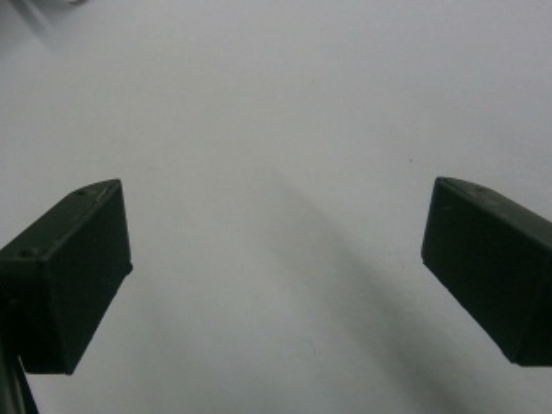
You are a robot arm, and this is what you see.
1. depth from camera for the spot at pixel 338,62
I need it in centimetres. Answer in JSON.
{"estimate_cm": 20.3}
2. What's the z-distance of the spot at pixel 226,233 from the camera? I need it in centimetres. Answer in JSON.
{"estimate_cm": 16.9}
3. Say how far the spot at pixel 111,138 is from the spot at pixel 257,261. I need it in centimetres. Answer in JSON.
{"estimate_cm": 12.6}
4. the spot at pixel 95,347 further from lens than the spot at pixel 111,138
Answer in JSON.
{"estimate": false}
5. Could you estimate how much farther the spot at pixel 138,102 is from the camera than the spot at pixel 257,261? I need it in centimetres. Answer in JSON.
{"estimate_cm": 7.0}
